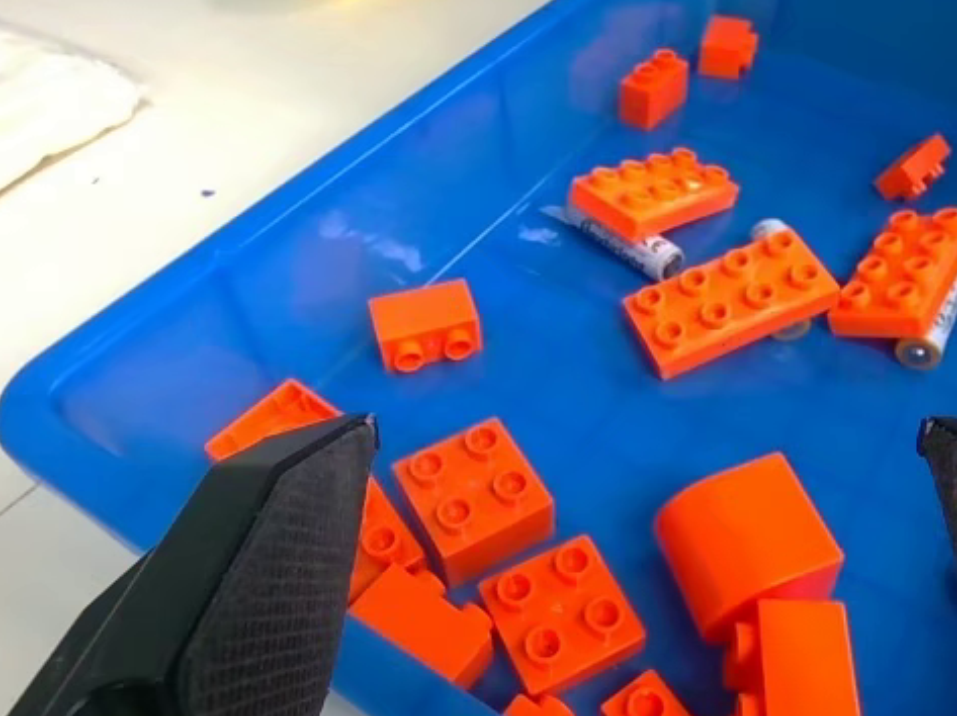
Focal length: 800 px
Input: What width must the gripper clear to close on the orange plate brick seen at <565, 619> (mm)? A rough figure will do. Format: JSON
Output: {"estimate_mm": 29}
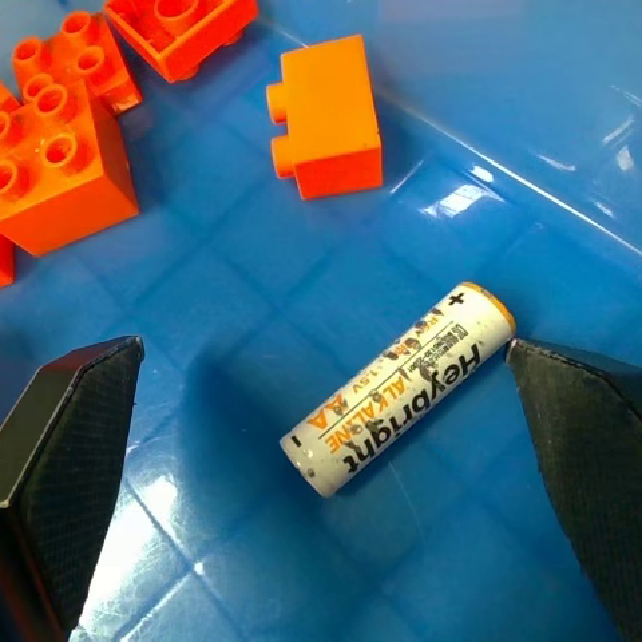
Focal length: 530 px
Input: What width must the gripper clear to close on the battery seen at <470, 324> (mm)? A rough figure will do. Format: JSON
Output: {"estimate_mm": 13}
